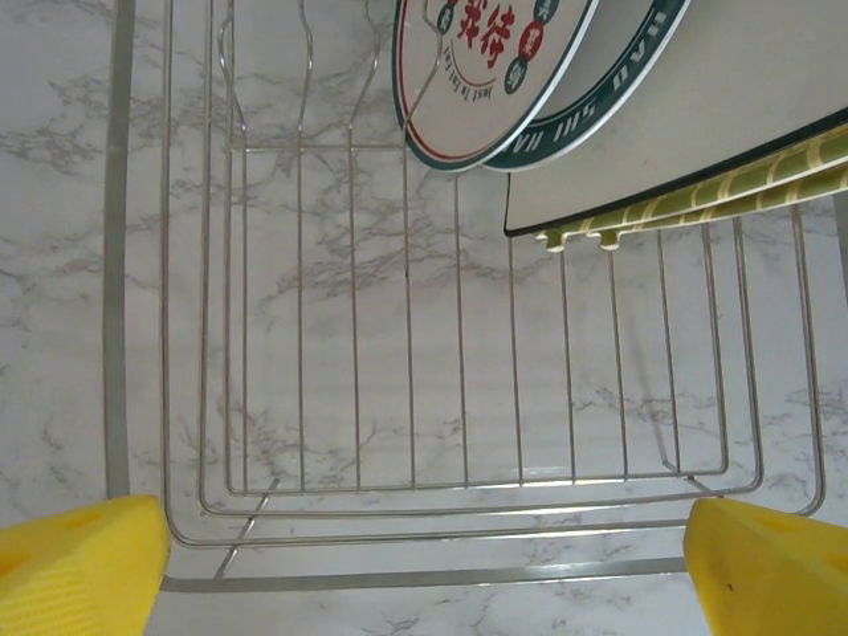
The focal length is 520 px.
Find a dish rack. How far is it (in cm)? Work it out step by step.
Position in the image: (475, 407)
Edges: (105, 296), (812, 296)
Apparent span = 812 − 105 = 707 px
Real span ≈ 43.9 cm
Distance from the camera = focal length × real span / apparent span = 520 × 43.9 / 707 = 32.3 cm
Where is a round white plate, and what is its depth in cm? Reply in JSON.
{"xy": [505, 53], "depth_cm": 24.1}
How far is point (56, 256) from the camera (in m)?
0.312
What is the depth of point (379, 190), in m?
0.326
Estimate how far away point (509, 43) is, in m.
0.239
